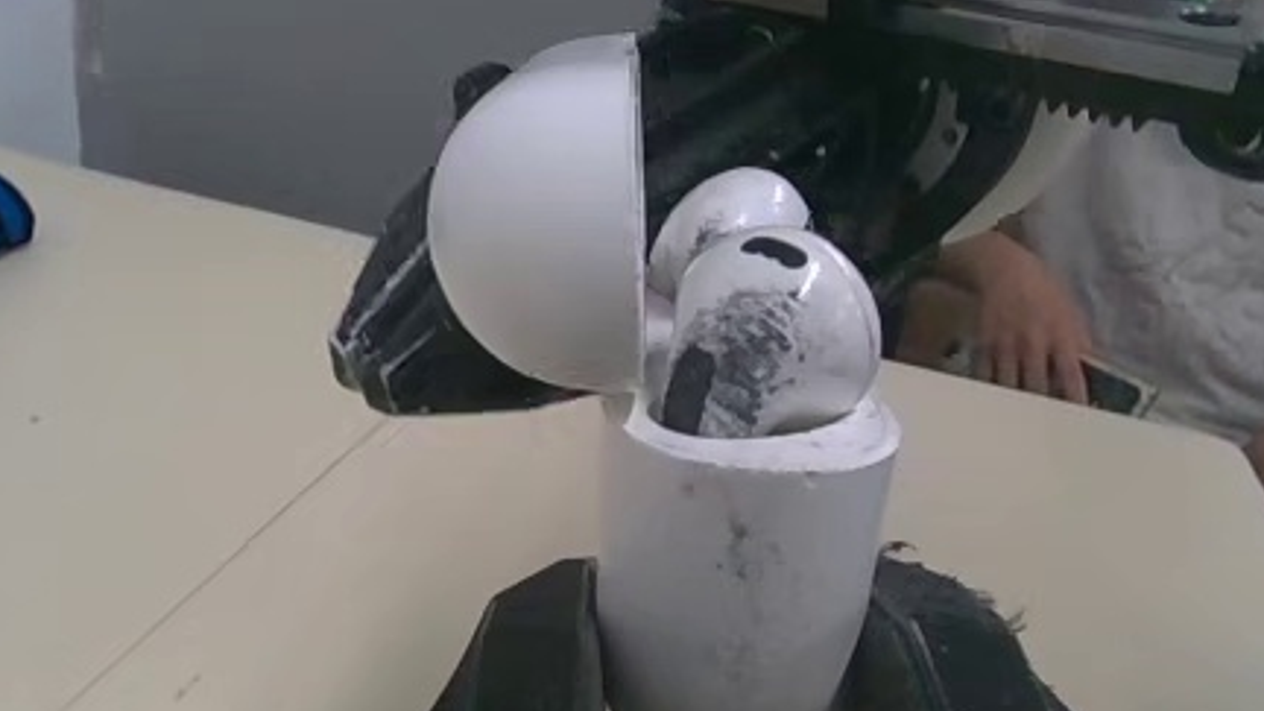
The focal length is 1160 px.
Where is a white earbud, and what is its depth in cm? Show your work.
Position in the image: (744, 200)
Edge pixels: (649, 261), (791, 184)
Apparent size = sqrt((791 - 649)^2 + (261 - 184)^2) = 162 px
Real size: about 1.1 cm
Distance from the camera = focal length * real size / apparent size = 1160 * 1.1 / 162 = 7.9 cm
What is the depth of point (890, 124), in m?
0.14
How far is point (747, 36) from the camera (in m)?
0.13
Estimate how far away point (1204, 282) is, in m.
0.87
